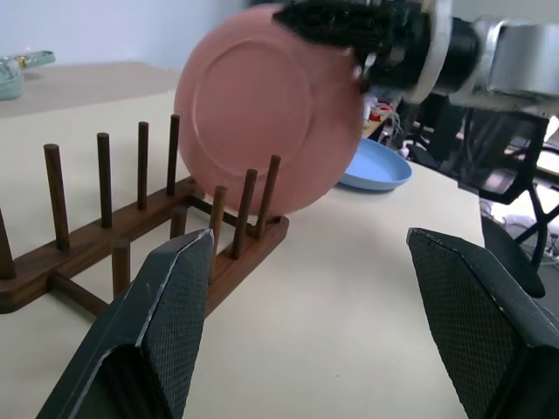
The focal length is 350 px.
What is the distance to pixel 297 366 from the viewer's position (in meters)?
0.224

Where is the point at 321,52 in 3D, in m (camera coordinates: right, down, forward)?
(0.030, -0.120, 0.259)

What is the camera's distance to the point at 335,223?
39.5 cm

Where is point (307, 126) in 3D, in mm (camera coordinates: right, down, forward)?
(21, -68, 275)

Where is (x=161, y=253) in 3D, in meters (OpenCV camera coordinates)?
(-0.028, 0.010, 0.079)

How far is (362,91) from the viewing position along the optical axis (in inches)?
10.41

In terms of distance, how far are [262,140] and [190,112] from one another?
7.5cm

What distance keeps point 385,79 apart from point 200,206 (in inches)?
7.99

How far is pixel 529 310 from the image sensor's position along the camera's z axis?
2.42 inches

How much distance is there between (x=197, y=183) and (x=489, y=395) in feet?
1.004

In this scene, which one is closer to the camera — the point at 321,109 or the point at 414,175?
the point at 321,109

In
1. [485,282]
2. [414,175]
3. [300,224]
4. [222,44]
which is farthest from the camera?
[414,175]

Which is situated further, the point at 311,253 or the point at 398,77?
the point at 311,253

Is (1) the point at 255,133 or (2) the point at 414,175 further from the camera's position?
(2) the point at 414,175

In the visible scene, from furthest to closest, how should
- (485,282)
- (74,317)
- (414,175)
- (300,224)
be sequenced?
(414,175), (300,224), (74,317), (485,282)

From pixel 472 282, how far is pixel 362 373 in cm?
18.6

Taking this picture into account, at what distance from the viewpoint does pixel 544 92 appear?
242mm

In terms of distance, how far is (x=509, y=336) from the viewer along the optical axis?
0.060 m

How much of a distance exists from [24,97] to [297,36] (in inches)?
17.75

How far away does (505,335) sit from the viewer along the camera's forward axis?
0.201ft

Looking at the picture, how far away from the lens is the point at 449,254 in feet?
0.265

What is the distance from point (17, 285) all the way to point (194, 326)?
190 millimetres

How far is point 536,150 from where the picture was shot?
1.142 m
